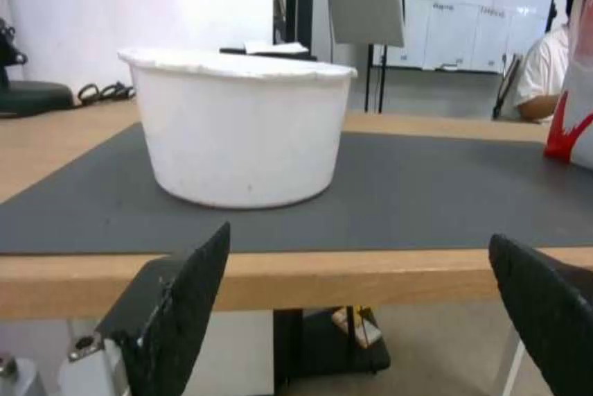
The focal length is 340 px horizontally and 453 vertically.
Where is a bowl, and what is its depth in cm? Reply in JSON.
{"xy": [239, 126], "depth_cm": 27.3}
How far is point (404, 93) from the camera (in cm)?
305.0
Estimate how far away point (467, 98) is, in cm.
318.0
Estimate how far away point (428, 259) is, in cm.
28.0
